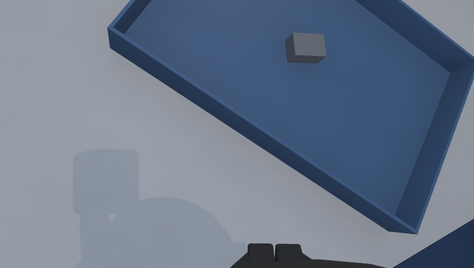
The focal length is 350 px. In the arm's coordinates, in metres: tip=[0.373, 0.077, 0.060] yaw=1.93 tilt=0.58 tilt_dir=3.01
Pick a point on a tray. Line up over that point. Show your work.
Tray: pixel (323, 108)
Going straight down, the gripper lands at: (202, 228)
Error right in the picture ≈ 0.089 m
Error up in the picture ≈ 0.088 m
Picture right, in the arm's axes = (cos(yaw), sin(yaw)) = (cos(1.93), sin(1.93)) = (-0.352, 0.936)
Picture up, in the arm's axes = (-sin(yaw), cos(yaw)) = (-0.936, -0.352)
Move = error right · picture right + error up · picture up = 0.089 · (-0.352, 0.936) + 0.088 · (-0.936, -0.352) = (-0.114, 0.052) m
New position = tip + move = (0.373, 0.077) + (-0.114, 0.052) = (0.259, 0.129) m
Distance to move = √((-0.114)² + 0.052²) = 0.125 m
Lined up before moving (within 0.02 m)? 0.125 ≥ 0.02, so no
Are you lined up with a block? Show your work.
Block: pixel (305, 48)
Going straight down, the gripper lands at: (202, 228)
Error right in the picture ≈ 0.067 m
Error up in the picture ≈ 0.128 m
Picture right, in the arm's axes = (cos(yaw), sin(yaw)) = (cos(1.93), sin(1.93)) = (-0.352, 0.936)
Picture up, in the arm's axes = (-sin(yaw), cos(yaw)) = (-0.936, -0.352)
Move = error right · picture right + error up · picture up = 0.067 · (-0.352, 0.936) + 0.128 · (-0.936, -0.352) = (-0.143, 0.018) m
New position = tip + move = (0.373, 0.077) + (-0.143, 0.018) = (0.230, 0.095) m
Distance to move = √((-0.143)² + 0.018²) = 0.144 m
Lined up (within 0.02 m)? 0.144 ≥ 0.02, so no
